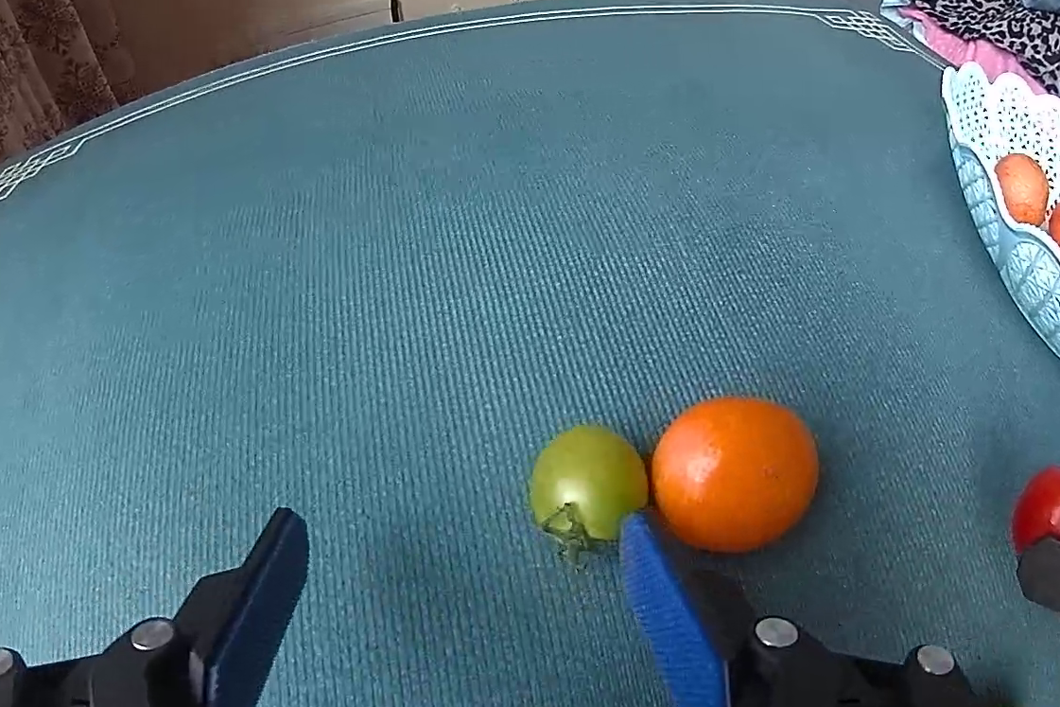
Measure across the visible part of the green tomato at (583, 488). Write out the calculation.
Real size ~ 2.7 cm
Endpoints: (546, 530), (626, 441)
Apparent size = sqrt((626 - 546)**2 + (530 - 441)**2) = 120 px
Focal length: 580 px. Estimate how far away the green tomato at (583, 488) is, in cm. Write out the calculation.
Depth = focal length * real size / apparent size = 580 * 2.7 / 120 = 13.1 cm
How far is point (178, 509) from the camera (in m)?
0.150
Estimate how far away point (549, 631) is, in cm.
12.6
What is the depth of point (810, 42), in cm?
30.5
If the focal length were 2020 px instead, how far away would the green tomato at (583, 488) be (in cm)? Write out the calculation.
Depth = focal length * real size / apparent size = 2020 * 2.7 / 120 = 45.5 cm
